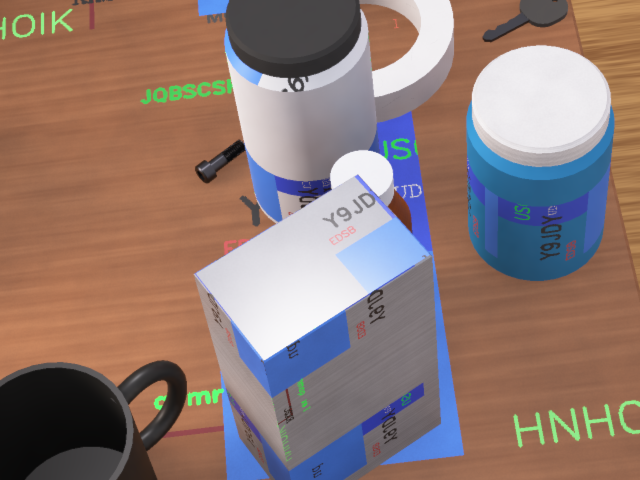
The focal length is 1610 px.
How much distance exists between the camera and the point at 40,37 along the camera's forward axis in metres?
1.006

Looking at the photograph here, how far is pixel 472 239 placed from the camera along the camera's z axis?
0.881 metres

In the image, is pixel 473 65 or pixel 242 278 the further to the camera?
pixel 473 65

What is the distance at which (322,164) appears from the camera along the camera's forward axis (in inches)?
33.27

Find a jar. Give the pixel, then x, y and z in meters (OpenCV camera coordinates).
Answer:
(299, 94), at (-0.010, -0.072, 0.796)

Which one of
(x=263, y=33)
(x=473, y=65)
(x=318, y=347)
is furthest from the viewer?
(x=473, y=65)

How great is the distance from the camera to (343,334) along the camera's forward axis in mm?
701

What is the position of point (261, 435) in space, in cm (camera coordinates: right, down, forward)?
(-2.8, 9.4, 77.6)

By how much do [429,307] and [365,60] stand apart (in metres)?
0.147

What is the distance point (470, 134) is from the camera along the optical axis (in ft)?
2.656

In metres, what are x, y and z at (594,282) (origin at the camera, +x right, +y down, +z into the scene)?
(0.149, 0.023, 0.871)

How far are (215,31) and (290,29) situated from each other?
0.213m

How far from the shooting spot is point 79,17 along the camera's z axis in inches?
39.85

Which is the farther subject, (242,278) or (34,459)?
(34,459)

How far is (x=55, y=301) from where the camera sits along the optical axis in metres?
0.895

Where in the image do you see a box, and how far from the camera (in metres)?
[327, 337], 0.695 metres

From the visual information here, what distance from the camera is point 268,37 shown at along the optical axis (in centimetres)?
78.9

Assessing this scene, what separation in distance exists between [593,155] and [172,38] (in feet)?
1.031

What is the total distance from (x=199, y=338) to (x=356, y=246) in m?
0.193
